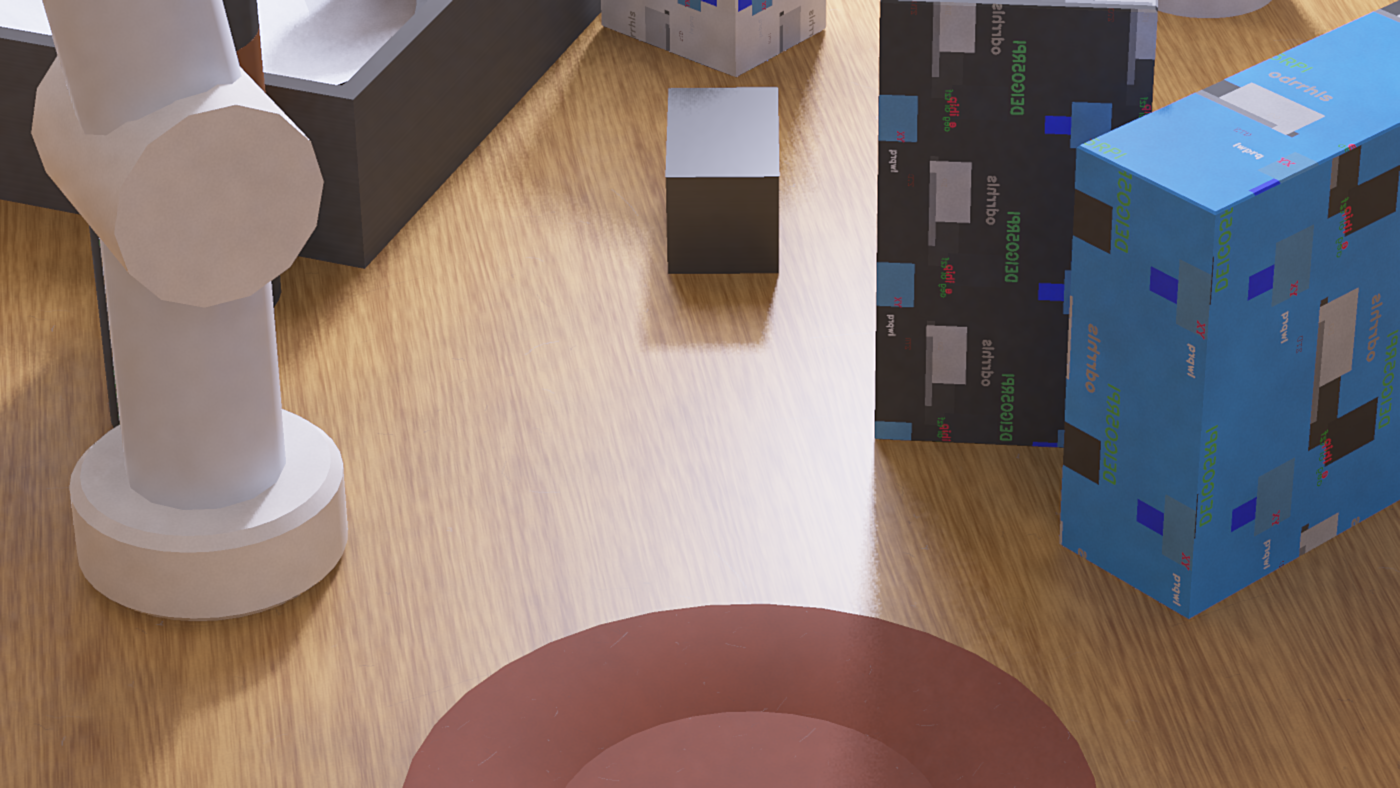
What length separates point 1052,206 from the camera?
4.398ft

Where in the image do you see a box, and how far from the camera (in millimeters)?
(989,203), 1342 millimeters

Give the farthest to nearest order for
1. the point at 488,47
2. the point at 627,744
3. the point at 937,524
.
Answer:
the point at 488,47 > the point at 937,524 > the point at 627,744

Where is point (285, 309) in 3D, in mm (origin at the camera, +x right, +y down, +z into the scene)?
(-160, -33, 1485)

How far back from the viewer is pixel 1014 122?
4.346ft

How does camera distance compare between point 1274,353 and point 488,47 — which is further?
point 488,47

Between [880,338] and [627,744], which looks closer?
[627,744]

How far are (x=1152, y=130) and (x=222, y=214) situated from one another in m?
0.305

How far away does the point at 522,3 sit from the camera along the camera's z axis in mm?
1613

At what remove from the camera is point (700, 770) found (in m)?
1.228

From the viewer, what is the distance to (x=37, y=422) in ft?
4.650

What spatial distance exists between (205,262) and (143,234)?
2.5cm

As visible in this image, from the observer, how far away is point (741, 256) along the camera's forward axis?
149.9cm

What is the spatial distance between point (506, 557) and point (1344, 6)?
0.551m

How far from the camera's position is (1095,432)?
1303mm

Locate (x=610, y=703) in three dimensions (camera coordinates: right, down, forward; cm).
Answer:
(-2.9, 10.1, 125.1)

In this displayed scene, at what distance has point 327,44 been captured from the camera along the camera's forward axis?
1.635 m

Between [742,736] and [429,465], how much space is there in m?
0.203
